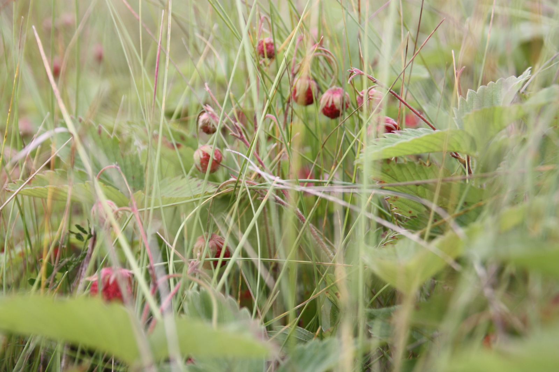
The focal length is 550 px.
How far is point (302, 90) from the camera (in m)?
0.27
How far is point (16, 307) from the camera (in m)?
0.15
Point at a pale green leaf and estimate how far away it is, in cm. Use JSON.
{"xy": [489, 121], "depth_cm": 19.3}
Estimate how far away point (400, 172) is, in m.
0.22
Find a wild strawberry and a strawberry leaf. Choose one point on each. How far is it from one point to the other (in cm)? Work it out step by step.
Wild strawberry: pixel (111, 283), depth ~ 20.0 cm
Strawberry leaf: pixel (420, 143), depth ~ 20.0 cm
Difference in the image plane ~ 12.4 cm
Depth difference = 20.0 - 20.0 = 0.0 cm
Straight-line distance = sqrt(difference in the image plane**2 + depth difference**2) = sqrt(12.4**2 + 0.0**2) = 12.4 cm
